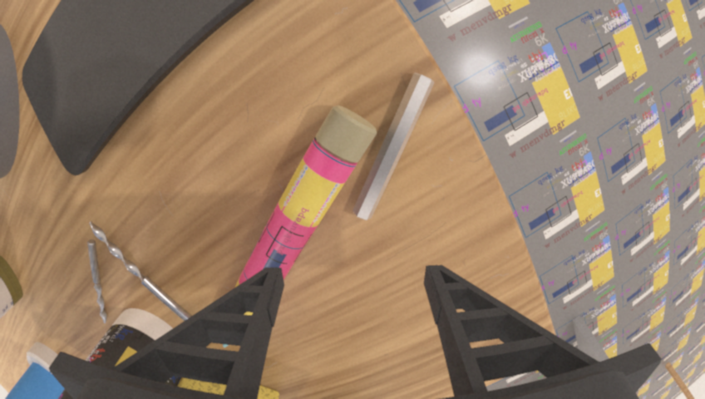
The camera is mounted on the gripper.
Tell me how much more distant the spot at (671, 177) is than the spot at (75, 317). Measure in centimetres. Leave out the unit.
71.4
What is the depth value of the phone @ (110, 65) in centimetres? Leave out the unit.
9.4
Please tell me the depth of the marker @ (311, 191) as seen from the camera. Measure in centimetres. Leave out the unit.
10.3
between the spot at (327, 205) and the spot at (500, 145) which is further from camera
spot at (500, 145)
I need to know: is the spot at (498, 209) over 22 centimeters from the camera? True or false?
false
